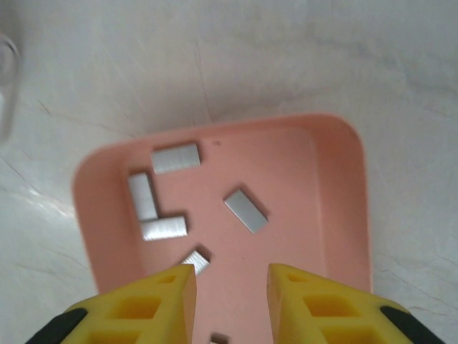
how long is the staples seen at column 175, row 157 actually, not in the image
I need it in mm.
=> About 26 millimetres.
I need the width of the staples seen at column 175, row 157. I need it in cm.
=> About 1.2 centimetres.
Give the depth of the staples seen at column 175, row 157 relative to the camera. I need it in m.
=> About 0.158 metres.
